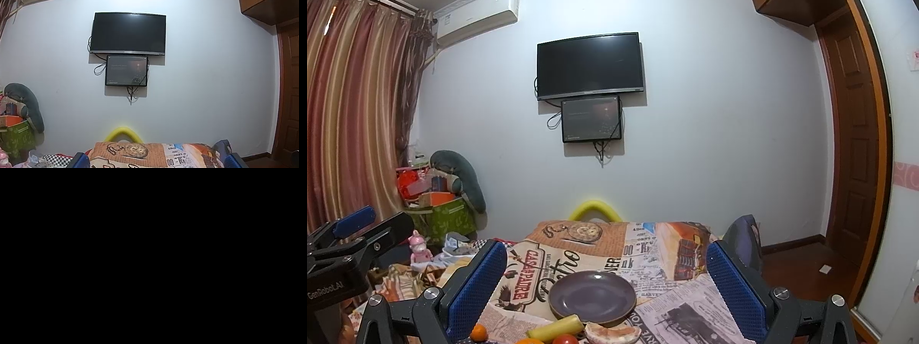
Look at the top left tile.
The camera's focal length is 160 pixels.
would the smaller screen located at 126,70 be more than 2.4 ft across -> no
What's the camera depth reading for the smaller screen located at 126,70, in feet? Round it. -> 5 ft
